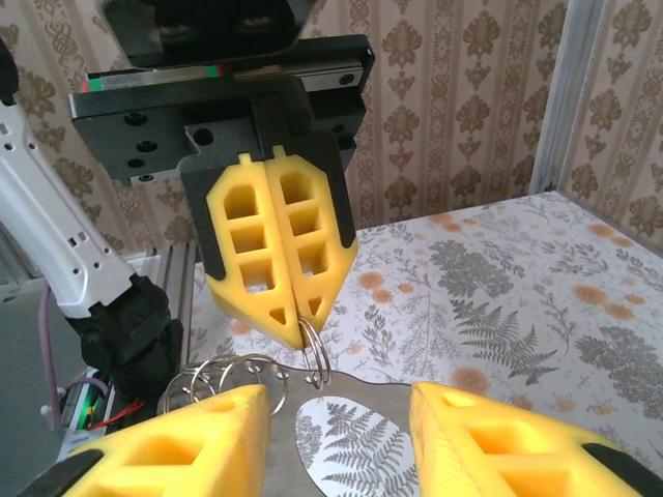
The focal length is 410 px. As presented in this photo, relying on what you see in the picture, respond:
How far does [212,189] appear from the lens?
0.123 metres

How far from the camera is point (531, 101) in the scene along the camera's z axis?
76.8cm

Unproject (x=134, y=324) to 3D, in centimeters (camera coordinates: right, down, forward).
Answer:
(-20.4, 7.8, 40.8)

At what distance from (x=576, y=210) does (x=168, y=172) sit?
2.539 ft

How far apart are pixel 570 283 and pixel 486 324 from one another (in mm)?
158

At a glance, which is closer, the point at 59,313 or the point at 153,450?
the point at 153,450

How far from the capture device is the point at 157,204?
27.71 inches

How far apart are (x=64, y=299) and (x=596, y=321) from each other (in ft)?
2.001

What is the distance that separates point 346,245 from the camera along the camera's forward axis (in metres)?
0.137

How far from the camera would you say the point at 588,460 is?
2.32 inches

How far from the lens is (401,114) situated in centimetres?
72.2

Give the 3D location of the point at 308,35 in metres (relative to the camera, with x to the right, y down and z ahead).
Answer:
(-0.040, -0.326, 0.616)

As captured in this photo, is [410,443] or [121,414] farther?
[121,414]

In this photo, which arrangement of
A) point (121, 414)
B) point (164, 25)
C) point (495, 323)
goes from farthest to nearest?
point (495, 323), point (121, 414), point (164, 25)

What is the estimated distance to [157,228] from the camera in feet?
2.388

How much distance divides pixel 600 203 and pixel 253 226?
82.4cm

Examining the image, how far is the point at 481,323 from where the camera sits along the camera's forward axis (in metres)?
0.531
